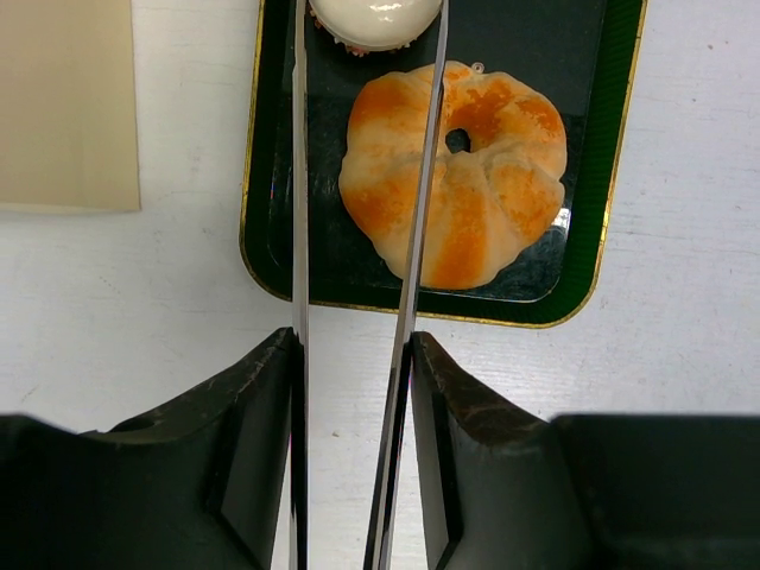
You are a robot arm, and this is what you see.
<question>If the robot turns its camera a little to the right, does the black tray at <570, 36> move toward the middle of the view?</question>
<answer>Yes.</answer>
<question>Suppose a fan blew on the black tray at <570, 36> from the side that faces away from the centre of the picture. Which way would it get pushed, left or right?</question>
<answer>Left.</answer>
